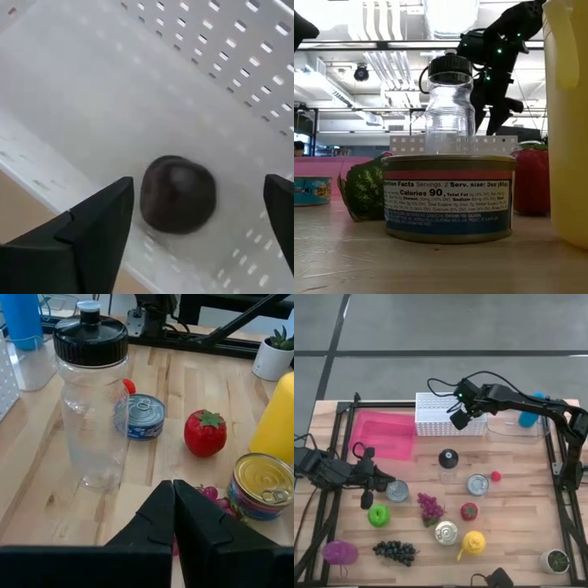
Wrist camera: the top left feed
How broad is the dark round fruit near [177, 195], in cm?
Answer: Something like 6.2 centimetres.
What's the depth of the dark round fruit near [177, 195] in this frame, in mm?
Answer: It's 201 millimetres away.
